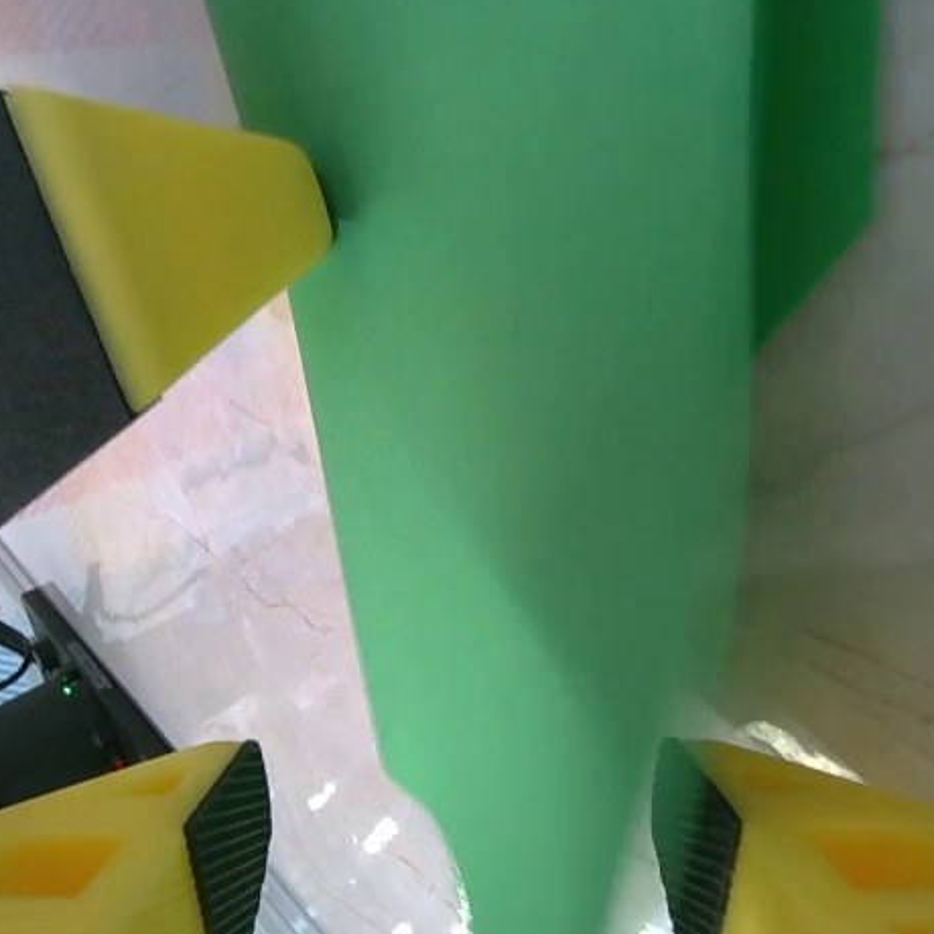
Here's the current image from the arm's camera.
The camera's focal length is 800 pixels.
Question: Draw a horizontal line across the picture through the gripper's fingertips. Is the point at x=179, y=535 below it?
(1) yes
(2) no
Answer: 2

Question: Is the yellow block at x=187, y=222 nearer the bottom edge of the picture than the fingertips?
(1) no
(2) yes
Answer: 1

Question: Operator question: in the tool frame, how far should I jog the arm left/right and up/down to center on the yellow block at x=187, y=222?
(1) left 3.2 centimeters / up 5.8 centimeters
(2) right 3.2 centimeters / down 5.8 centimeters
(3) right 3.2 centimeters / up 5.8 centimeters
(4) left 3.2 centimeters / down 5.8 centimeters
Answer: 1

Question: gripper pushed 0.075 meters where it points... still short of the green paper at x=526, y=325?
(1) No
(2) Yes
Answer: 1

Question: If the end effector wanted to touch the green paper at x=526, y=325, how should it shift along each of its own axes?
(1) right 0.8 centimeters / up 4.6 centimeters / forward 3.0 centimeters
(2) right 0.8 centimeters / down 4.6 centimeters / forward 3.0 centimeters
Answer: 1

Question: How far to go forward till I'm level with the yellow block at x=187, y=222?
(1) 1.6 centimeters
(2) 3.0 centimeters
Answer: 2

